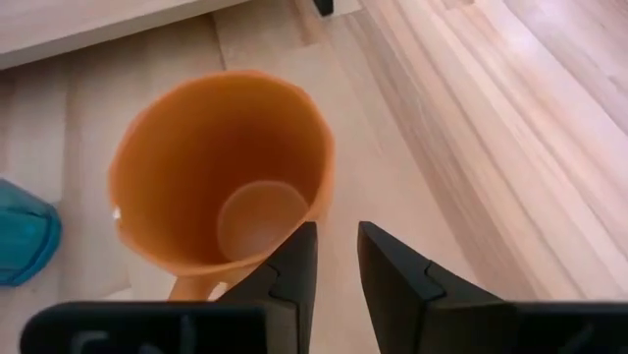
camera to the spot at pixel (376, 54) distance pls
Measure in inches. The camera is 10.5 inches from the spot at pixel (376, 54).
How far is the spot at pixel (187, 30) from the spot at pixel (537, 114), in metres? That's roughly 0.299 metres.
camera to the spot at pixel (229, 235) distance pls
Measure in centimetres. I'd say 19.2 centimetres.
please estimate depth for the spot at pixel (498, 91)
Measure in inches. Somewhere near 9.5 inches.
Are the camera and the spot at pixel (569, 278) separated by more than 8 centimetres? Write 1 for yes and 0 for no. 1
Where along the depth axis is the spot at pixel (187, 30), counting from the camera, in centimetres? The spot at pixel (187, 30) sits about 29.1 centimetres away.
